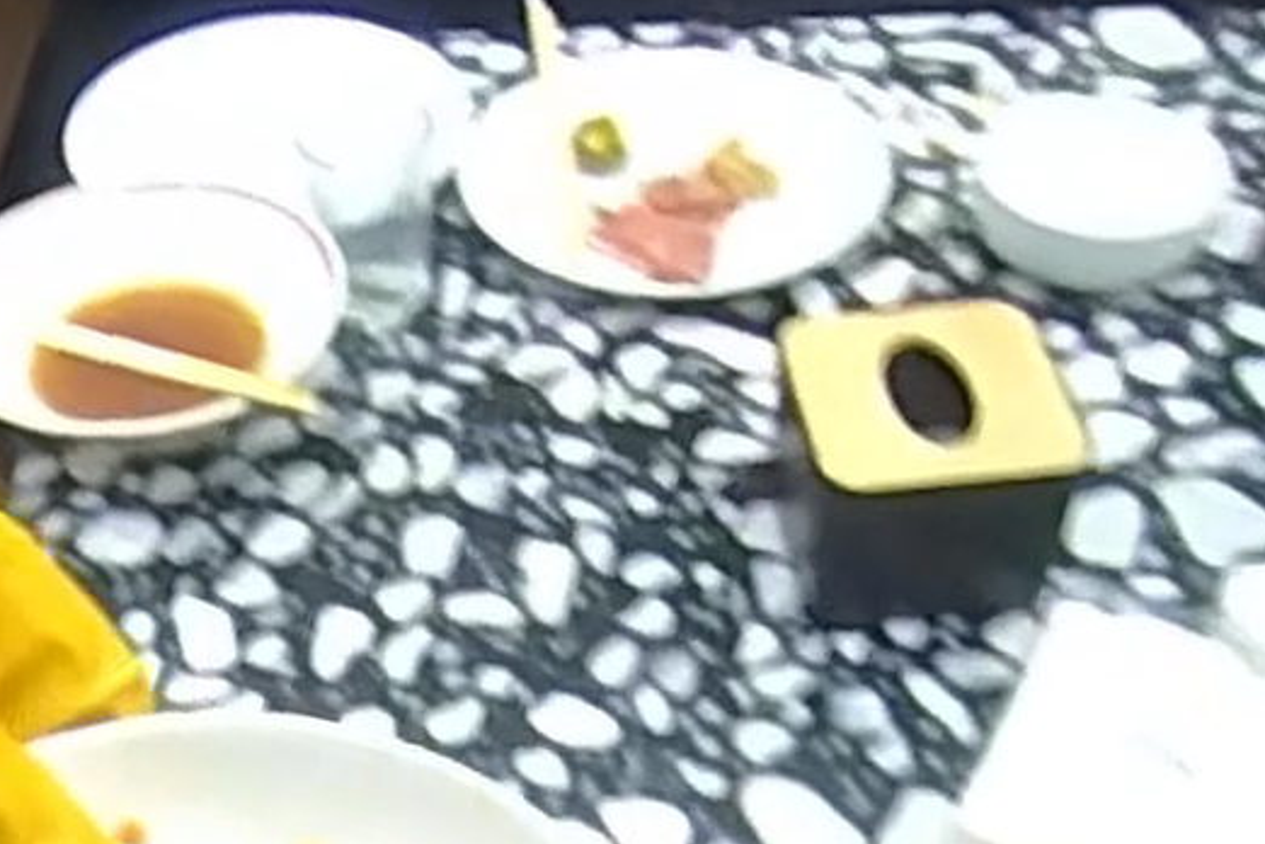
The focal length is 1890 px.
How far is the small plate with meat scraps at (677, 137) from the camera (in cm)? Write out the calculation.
Endpoints: (456, 170), (893, 184)
Physical size ≈ 23.6 cm
Apparent size = √((893 - 456)² + (184 - 170)²) = 437 px
Distance = focal length × physical size / apparent size = 1890 × 23.6 / 437 = 102.1 cm
